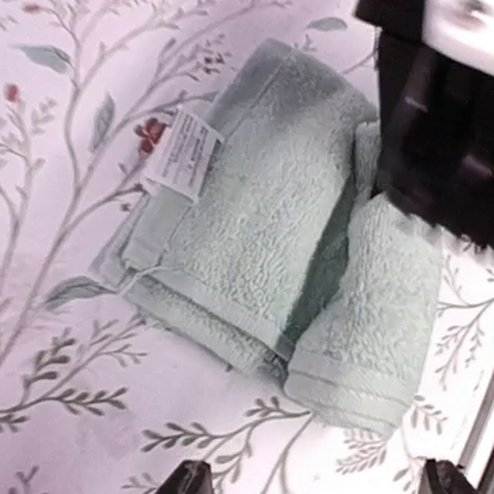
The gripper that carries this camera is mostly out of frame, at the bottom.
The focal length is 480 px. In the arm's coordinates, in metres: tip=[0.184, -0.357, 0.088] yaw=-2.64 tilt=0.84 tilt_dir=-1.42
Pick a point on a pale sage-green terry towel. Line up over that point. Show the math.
Pale sage-green terry towel: at (293, 273)
Going straight down, the gripper lands at: (238, 447)
Gap right in the image ≈ 0.017 m
Gap up in the image ≈ 0.066 m
Image right, in the arm's axes = (cos(yaw), sin(yaw)) = (cos(-2.64), sin(-2.64)) = (-0.877, -0.481)
Image up, in the arm's axes = (-sin(yaw), cos(yaw)) = (0.481, -0.877)
Move = gap right × image right + gap up × image up = 0.017 × (-0.877, -0.481) + 0.066 × (0.481, -0.877) = (0.017, -0.066) m
New position = tip + move = (0.184, -0.357) + (0.017, -0.066) = (0.201, -0.423) m
Distance to move = √(0.017² + (-0.066)²) = 0.068 m
Lined up before the move (within 0.02 m)? 0.068 ≥ 0.02, so no
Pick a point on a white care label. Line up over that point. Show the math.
White care label: at (176, 167)
Going straight down, the gripper lands at: (238, 447)
Gap right in the image ≈ -0.031 m
Gap up in the image ≈ 0.108 m
Image right, in the arm's axes = (cos(yaw), sin(yaw)) = (cos(-2.64), sin(-2.64)) = (-0.877, -0.481)
Image up, in the arm's axes = (-sin(yaw), cos(yaw)) = (0.481, -0.877)
Move = gap right × image right + gap up × image up = -0.031 × (-0.877, -0.481) + 0.108 × (0.481, -0.877) = (0.079, -0.080) m
New position = tip + move = (0.184, -0.357) + (0.079, -0.080) = (0.263, -0.437) m
Distance to move = √(0.079² + (-0.080)²) = 0.112 m
Lined up before the move (within 0.02 m)? 0.112 ≥ 0.02, so no
